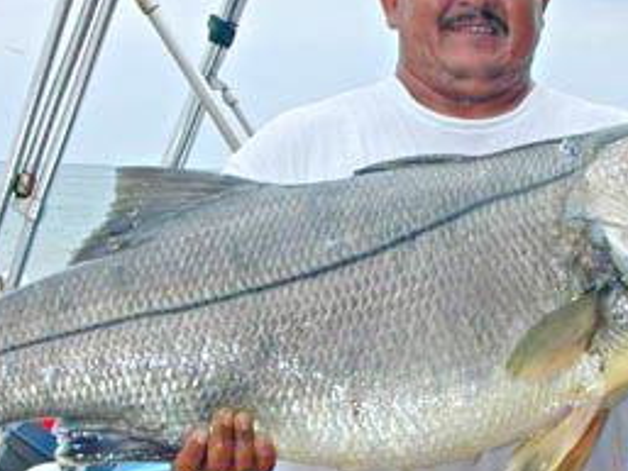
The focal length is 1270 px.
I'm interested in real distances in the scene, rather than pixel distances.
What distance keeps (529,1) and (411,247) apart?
0.66 metres

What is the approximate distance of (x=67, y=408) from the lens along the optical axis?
2.40 m

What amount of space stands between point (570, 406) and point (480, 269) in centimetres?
29

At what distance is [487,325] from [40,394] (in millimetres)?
852

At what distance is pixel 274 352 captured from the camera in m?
2.32

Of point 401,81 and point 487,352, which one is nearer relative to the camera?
point 487,352

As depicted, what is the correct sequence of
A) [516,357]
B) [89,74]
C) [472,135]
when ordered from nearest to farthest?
[516,357] < [472,135] < [89,74]

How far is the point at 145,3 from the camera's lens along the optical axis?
159 inches

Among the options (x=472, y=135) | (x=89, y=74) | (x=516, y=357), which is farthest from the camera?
(x=89, y=74)

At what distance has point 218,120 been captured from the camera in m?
4.43

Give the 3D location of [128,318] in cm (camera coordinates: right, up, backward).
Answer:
(-34, -16, -239)

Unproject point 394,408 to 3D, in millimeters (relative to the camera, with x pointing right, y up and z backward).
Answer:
(141, -303, -2209)

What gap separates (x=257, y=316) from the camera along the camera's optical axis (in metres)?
2.34

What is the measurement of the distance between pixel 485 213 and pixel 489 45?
0.46 m

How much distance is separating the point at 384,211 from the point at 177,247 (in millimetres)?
407

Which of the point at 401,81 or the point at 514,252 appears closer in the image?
the point at 514,252

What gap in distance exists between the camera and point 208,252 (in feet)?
7.90

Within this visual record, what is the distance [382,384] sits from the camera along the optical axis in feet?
7.33

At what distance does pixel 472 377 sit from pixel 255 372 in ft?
1.33

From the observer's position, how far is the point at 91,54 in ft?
12.2

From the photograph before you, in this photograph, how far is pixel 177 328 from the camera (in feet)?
7.77

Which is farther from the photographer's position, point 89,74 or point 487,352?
point 89,74

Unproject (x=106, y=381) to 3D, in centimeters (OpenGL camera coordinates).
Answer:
(-38, -27, -237)
